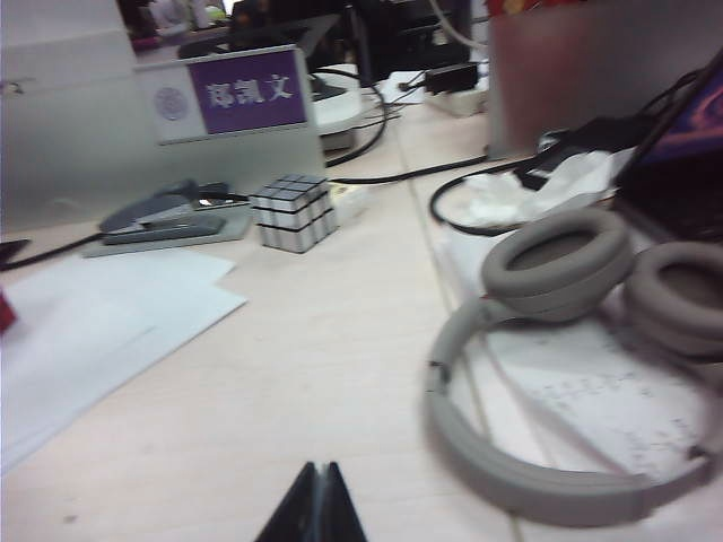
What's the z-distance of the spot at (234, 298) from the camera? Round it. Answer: 45cm
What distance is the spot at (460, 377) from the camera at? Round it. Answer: 32cm
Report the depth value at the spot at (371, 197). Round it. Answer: 60cm
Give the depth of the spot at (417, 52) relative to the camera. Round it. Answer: 324cm
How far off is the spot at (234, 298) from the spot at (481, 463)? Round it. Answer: 27cm
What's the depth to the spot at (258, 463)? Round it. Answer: 29cm
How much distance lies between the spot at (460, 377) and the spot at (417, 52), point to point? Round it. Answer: 326cm
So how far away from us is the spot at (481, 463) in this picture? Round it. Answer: 24cm
